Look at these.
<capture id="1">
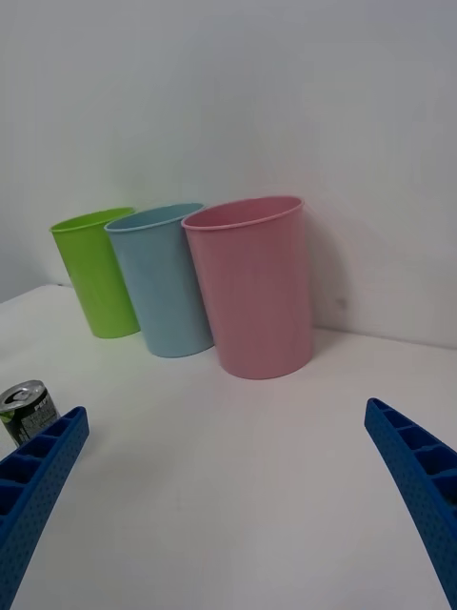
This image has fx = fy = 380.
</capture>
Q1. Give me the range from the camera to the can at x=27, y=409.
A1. Roughly 39.4 centimetres

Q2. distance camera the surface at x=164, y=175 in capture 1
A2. Roughly 68.4 centimetres

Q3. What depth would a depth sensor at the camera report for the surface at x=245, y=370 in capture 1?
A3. Roughly 52.6 centimetres

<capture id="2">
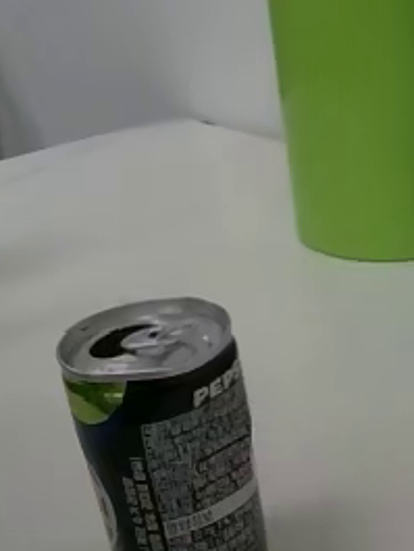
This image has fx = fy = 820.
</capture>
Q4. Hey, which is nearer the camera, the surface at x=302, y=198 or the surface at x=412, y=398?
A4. The surface at x=412, y=398

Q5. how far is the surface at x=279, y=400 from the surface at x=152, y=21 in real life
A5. Roughly 74.5 centimetres

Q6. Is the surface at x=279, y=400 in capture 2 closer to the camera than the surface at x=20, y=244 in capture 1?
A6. Yep

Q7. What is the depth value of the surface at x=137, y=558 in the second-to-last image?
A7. Roughly 32.3 centimetres

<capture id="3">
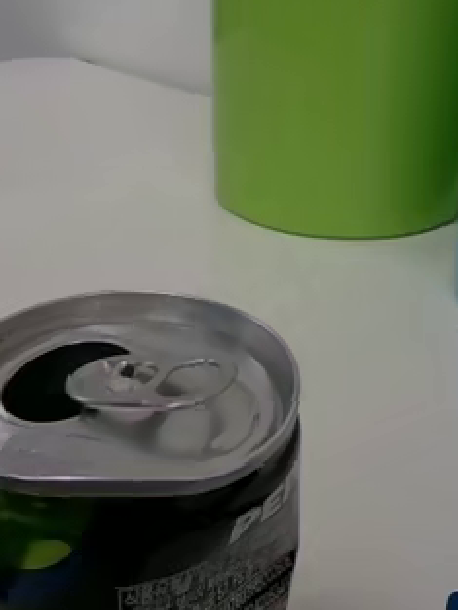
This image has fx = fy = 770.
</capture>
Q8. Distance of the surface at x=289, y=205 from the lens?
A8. Roughly 42.0 centimetres

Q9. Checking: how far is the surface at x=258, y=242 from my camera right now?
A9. Roughly 41.6 centimetres

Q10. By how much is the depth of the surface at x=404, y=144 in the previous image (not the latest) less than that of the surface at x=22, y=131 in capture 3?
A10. 10.2 centimetres

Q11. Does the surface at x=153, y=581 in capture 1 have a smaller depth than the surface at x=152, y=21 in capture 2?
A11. Yep

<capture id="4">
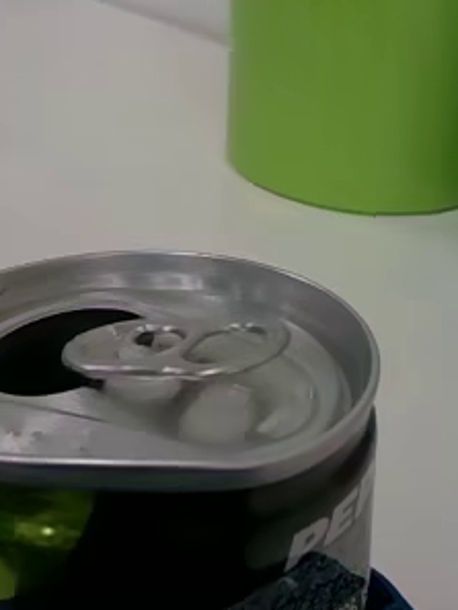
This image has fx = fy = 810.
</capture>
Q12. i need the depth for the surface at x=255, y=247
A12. Roughly 36.6 centimetres

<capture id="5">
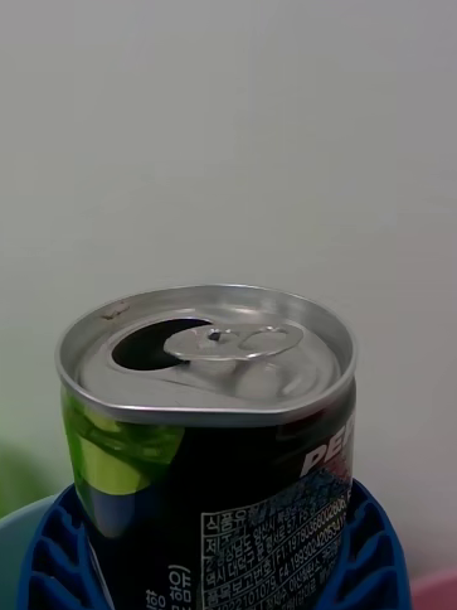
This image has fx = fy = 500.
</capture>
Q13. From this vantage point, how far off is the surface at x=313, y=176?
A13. Roughly 19.9 centimetres

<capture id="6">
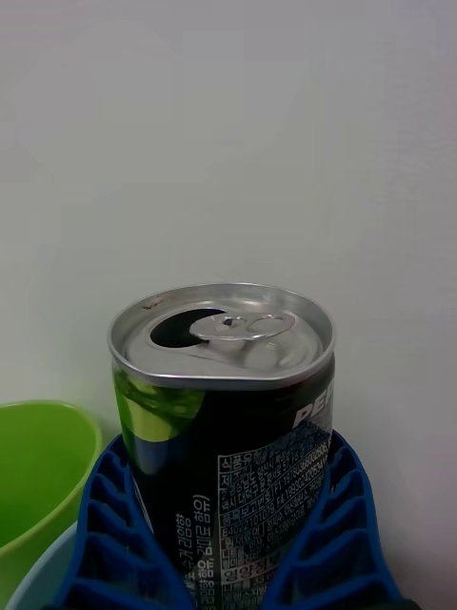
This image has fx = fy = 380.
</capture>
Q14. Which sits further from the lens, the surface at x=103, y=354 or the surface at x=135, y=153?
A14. The surface at x=103, y=354

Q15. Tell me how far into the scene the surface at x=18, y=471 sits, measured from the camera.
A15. Roughly 34.0 centimetres

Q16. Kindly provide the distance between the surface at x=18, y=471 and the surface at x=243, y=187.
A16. Roughly 32.3 centimetres

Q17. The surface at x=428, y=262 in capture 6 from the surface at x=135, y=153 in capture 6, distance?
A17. Roughly 17.8 centimetres

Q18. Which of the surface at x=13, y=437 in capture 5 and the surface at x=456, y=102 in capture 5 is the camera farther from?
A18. The surface at x=13, y=437 in capture 5

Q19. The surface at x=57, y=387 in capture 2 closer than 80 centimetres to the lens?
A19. Yep

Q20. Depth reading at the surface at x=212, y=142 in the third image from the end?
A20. Roughly 47.0 centimetres

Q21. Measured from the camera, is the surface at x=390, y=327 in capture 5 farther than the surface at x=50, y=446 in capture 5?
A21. Nope

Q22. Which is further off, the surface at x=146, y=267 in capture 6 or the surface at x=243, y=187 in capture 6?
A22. The surface at x=146, y=267 in capture 6

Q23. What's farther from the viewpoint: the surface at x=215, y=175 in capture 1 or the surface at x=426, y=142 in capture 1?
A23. The surface at x=215, y=175 in capture 1

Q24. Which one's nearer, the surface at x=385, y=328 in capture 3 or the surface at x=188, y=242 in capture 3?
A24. The surface at x=385, y=328 in capture 3

